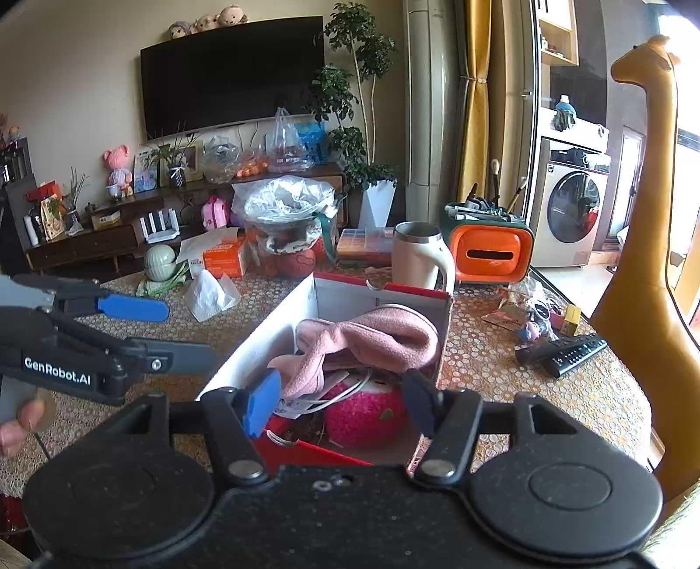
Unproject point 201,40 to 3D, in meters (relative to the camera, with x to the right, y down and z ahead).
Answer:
(-0.886, -1.605, 1.401)

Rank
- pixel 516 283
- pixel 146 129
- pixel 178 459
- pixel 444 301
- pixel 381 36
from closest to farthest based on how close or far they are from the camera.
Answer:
pixel 178 459
pixel 444 301
pixel 516 283
pixel 381 36
pixel 146 129

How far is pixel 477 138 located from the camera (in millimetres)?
1499

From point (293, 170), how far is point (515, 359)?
1705mm

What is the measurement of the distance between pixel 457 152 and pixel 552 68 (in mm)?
1188

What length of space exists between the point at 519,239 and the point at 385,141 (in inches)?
60.46

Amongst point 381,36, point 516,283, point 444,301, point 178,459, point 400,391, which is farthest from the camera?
point 381,36

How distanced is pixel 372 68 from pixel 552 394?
1.864 metres

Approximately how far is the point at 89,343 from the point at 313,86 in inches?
74.86

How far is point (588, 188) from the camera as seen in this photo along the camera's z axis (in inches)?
62.66

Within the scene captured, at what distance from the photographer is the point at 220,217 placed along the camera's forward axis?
1.845 meters

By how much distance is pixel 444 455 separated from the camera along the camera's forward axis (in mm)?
59

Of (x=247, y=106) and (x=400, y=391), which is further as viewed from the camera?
(x=247, y=106)

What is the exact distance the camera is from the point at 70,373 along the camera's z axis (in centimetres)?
9.2

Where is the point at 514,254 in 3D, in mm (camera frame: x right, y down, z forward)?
(347, -89, 593)

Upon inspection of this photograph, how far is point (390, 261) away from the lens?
724mm

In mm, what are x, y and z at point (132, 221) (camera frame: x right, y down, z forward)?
(-1377, -500, 1749)

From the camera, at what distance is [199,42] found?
1.406 meters

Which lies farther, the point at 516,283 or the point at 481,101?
the point at 481,101

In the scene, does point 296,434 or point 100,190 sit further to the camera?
point 100,190

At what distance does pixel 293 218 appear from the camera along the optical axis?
61.7cm

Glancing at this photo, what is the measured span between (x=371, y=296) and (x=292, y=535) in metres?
0.439

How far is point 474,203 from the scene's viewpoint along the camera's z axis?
63.6 cm
